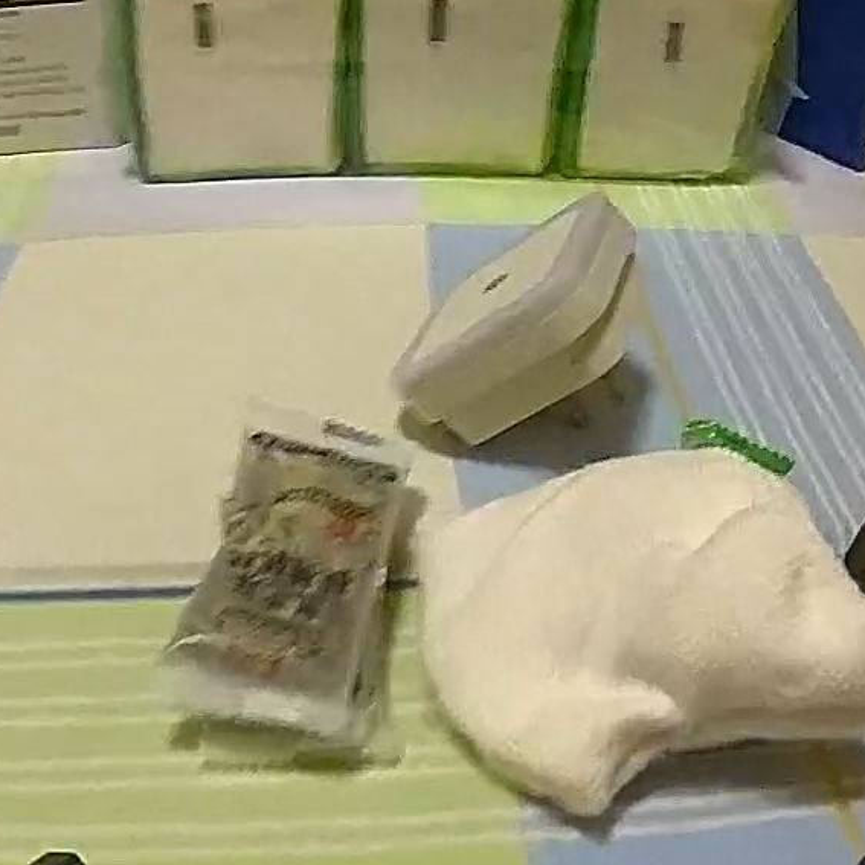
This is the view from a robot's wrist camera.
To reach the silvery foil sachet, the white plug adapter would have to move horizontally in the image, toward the left.
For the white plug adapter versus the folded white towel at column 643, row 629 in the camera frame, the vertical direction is up.
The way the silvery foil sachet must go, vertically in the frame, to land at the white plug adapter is up.
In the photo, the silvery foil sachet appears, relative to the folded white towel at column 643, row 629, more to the left.
